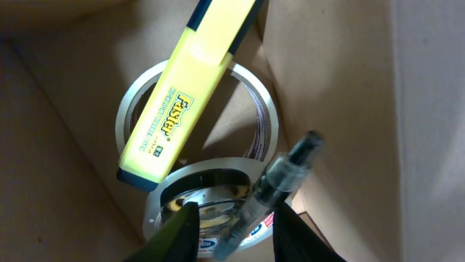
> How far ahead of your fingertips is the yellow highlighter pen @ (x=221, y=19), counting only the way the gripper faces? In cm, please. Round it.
3 centimeters.
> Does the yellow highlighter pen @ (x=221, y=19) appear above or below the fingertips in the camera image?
Above.
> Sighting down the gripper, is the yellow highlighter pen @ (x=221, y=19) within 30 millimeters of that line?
No.
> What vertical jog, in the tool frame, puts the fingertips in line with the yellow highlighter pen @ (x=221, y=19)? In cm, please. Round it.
Up: 7 centimeters.
